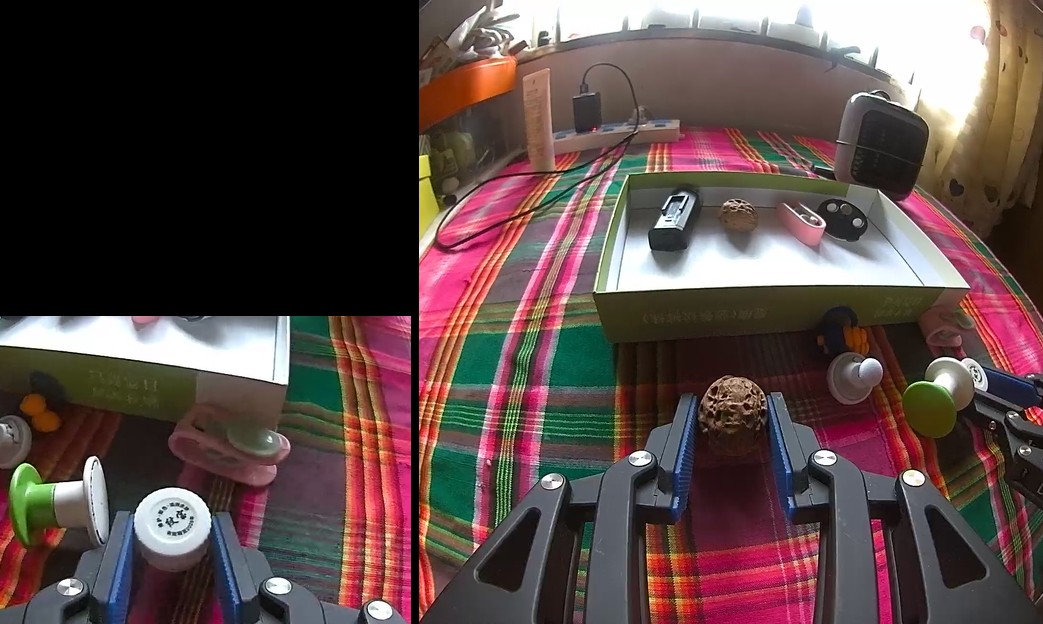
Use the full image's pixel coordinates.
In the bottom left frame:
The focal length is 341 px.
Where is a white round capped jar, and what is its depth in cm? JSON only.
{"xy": [172, 531], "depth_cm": 11.2}
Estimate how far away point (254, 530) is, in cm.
13.0
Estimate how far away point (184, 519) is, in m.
0.114
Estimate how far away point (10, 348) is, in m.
0.154
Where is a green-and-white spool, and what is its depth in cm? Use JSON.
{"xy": [56, 503], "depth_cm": 11.2}
